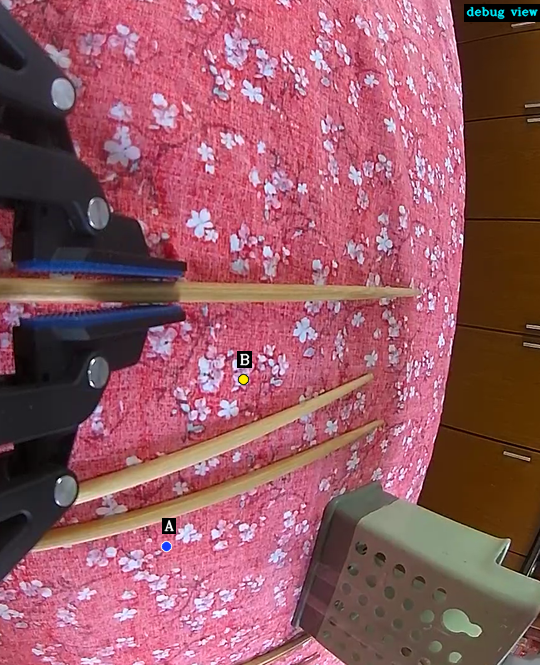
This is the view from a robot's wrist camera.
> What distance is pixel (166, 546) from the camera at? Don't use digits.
Fifteen centimetres
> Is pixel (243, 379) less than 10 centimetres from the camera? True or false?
False
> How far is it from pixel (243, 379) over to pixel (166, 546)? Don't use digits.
Eight centimetres
